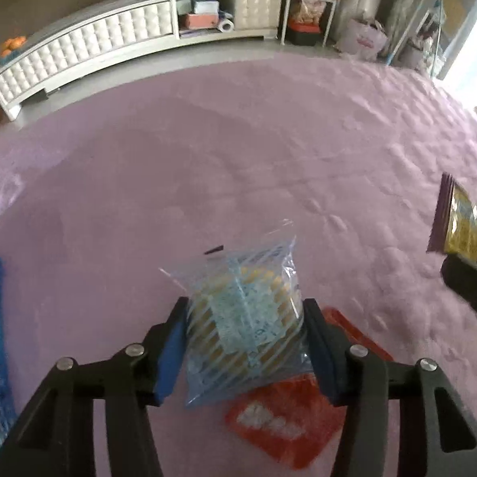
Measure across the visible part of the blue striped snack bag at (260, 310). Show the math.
Real span ~ 5.0 cm
Opposite edges: (187, 323), (302, 304)
Span in pixels = sqrt((302 - 187)**2 + (323 - 304)**2) = 117 px
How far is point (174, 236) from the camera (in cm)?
15.2
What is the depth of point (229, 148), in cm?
18.3
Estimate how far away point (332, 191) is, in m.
0.171
